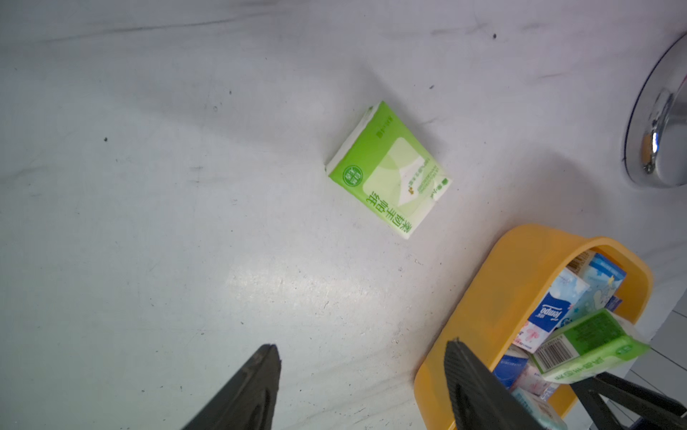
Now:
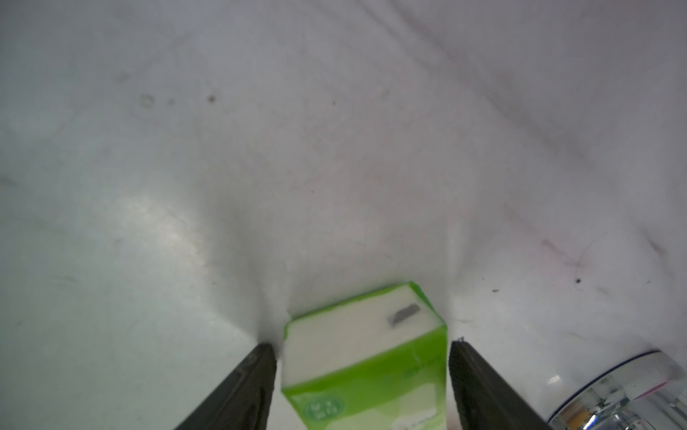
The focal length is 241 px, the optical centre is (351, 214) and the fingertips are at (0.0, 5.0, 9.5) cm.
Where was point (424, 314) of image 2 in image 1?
[375, 106]
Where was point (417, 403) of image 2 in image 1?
[404, 155]
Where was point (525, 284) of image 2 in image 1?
[451, 68]
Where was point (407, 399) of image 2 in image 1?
[394, 153]
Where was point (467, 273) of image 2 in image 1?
[401, 87]
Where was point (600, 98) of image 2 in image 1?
out of view
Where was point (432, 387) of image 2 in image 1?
[403, 140]
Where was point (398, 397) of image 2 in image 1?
[387, 153]
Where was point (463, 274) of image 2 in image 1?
[400, 90]
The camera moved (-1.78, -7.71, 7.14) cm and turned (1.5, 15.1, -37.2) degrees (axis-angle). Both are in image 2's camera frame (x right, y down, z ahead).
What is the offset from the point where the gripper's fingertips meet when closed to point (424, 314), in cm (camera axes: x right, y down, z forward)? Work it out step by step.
Match in image 1: (375, 106)
Lens distortion: small, but non-square pixels can throw off triangulation
Depth by eye ≈ 7.8 cm
Right of the camera ≈ 2.4 cm
Down from the camera ≈ 3.0 cm
From the fingertips = (right, down, depth) - fingertips = (2.4, 3.0, 7.8) - (0.0, 5.0, 9.5) = (2.4, -2.0, -1.7) cm
Between the fingers? no
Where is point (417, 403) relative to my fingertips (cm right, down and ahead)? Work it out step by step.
Match in image 1: (404, 155)
Lens distortion: small, but non-square pixels can throw off triangulation
Depth by eye ≈ 8.0 cm
Right of the camera ≈ 2.2 cm
Down from the camera ≈ 5.9 cm
From the fingertips = (right, down, depth) - fingertips = (2.2, 5.9, 8.0) - (0.0, 5.0, 9.5) = (2.2, 0.9, -1.5) cm
Between the fingers? maybe
